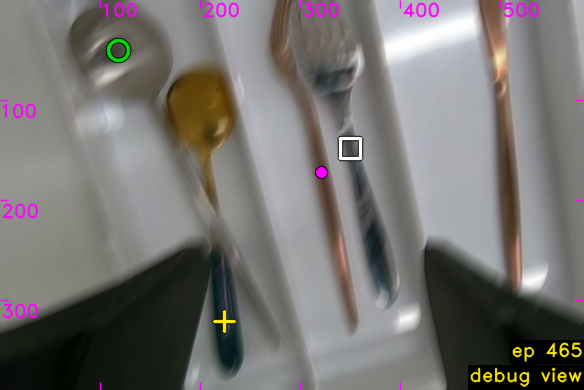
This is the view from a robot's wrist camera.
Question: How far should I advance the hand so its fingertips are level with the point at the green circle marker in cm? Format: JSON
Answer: {"estimate_cm": 12.7}

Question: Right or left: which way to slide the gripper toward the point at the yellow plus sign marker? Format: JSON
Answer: {"estimate": "left"}

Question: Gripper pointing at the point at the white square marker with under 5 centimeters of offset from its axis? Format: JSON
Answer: {"estimate": false}

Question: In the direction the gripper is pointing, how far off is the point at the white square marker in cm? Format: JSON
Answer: {"estimate_cm": 11.4}

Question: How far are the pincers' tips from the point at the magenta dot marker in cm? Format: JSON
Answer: {"estimate_cm": 12.7}

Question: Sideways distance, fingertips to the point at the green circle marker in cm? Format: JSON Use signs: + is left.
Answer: {"left_cm": 10.1}

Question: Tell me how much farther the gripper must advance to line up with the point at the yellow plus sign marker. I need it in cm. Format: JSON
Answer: {"estimate_cm": 4.0}

